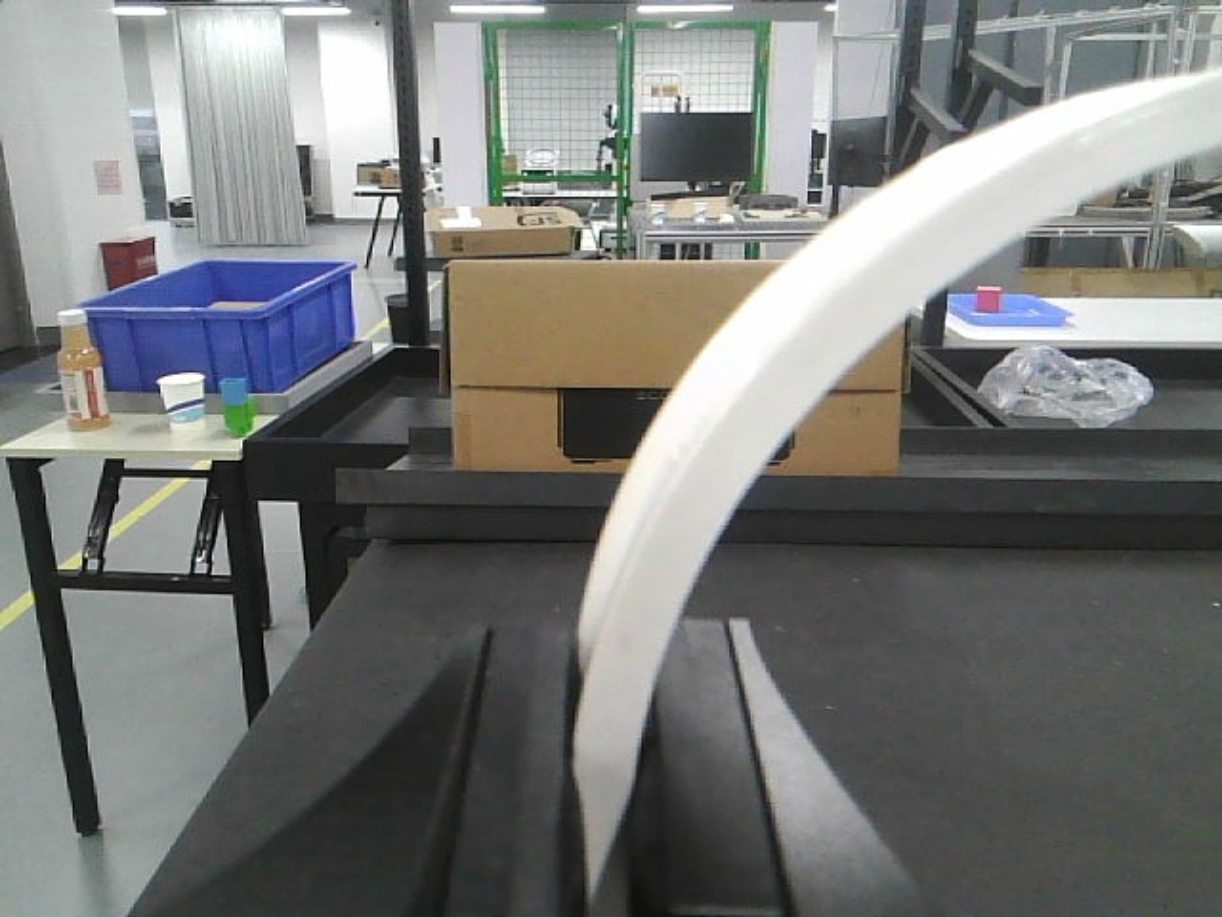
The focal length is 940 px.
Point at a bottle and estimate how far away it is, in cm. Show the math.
Position in the image: (81, 371)
Opposite edges: (72, 311), (89, 430)
Size in pixels = √((89 - 72)² + (430 - 311)²) = 120 px
Physical size ≈ 17.8 cm
Depth = focal length × physical size / size in pixels = 940 × 17.8 / 120 = 139.4 cm
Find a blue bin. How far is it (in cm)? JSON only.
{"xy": [218, 318], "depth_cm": 145.0}
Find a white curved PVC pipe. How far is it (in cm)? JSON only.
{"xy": [802, 323], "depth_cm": 7.6}
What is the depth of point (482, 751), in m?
0.08
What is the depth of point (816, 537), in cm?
97.0
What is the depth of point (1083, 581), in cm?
89.2
